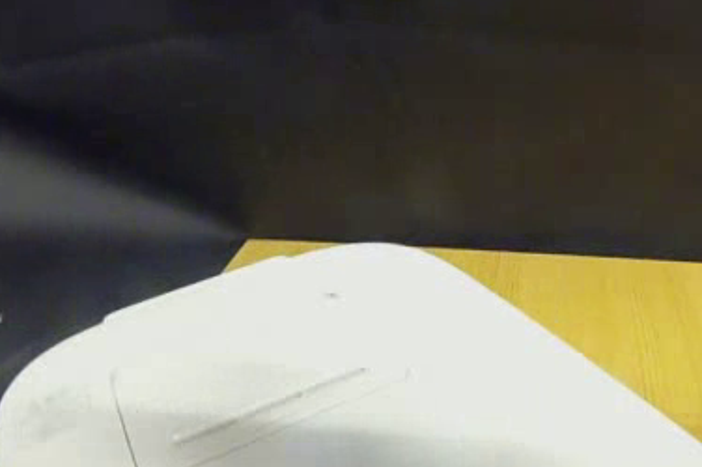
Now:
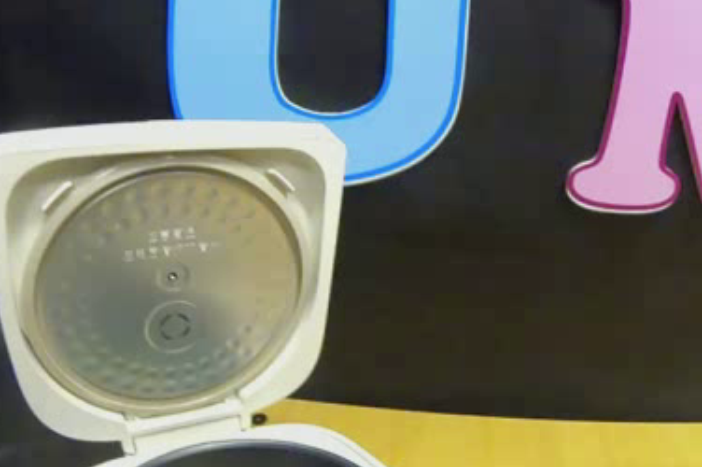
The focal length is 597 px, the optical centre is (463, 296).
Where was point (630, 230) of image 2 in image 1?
out of view
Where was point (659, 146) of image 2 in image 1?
out of view
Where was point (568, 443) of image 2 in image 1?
[701, 299]
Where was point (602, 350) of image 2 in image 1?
out of view
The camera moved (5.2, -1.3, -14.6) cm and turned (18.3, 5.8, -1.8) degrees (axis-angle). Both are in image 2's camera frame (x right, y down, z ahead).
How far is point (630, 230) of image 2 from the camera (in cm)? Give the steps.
In image 1: out of view, so can't triangulate
Estimated depth ≈ 59.9 cm
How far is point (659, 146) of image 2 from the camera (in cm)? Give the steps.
In image 1: out of view, so can't triangulate
Estimated depth ≈ 54.5 cm
